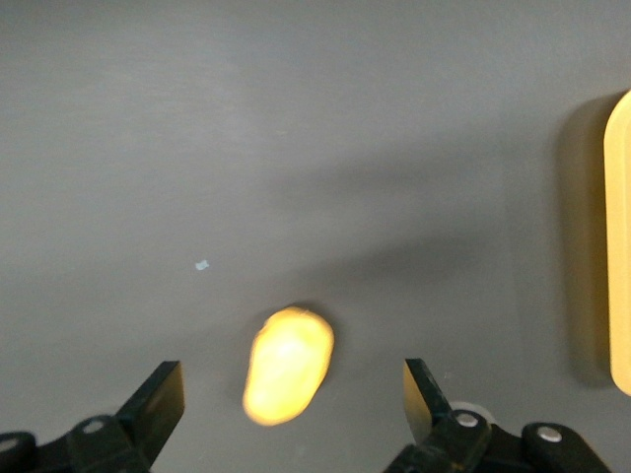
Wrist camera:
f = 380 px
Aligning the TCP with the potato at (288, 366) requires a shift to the left.
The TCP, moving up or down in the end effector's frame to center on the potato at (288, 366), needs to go 0.043 m down.
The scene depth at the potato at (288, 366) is 0.287 m.
